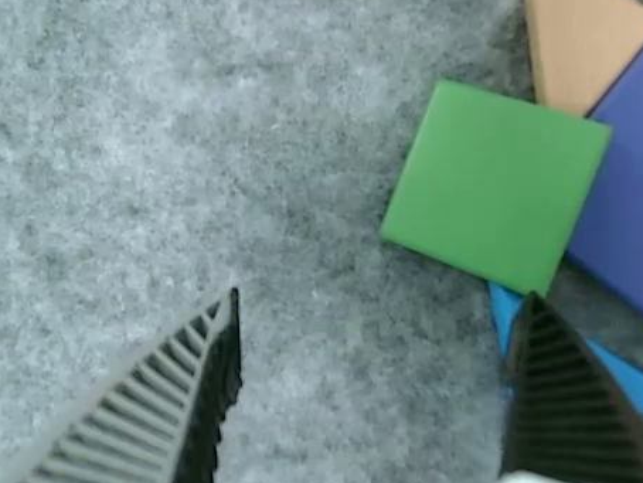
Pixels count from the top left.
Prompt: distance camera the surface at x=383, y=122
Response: approx. 0.139 metres

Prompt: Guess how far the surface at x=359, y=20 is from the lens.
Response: approx. 0.136 metres

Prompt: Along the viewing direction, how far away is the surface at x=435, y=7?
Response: approx. 0.136 metres

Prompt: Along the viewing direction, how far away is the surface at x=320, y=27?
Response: approx. 0.137 metres

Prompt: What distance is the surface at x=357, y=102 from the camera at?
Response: approx. 0.138 metres

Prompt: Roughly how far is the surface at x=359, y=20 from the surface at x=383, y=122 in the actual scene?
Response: approx. 0.022 metres

